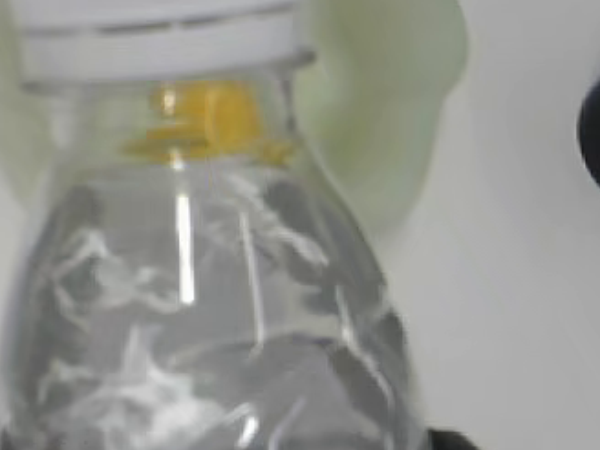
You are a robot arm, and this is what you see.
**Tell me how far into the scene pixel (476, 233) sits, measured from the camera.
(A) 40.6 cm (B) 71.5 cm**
A

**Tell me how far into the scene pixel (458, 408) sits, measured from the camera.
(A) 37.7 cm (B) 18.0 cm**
A

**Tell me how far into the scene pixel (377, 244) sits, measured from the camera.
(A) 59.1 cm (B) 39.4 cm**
B

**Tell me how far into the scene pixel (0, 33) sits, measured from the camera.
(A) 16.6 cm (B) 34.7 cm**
B

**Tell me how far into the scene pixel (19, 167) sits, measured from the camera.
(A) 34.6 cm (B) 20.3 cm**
A

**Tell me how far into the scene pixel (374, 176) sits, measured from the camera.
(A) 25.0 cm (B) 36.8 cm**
B

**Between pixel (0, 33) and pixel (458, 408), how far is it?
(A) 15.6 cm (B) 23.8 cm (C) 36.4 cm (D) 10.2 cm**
B

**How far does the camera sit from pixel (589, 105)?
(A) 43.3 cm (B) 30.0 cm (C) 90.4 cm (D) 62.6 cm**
A

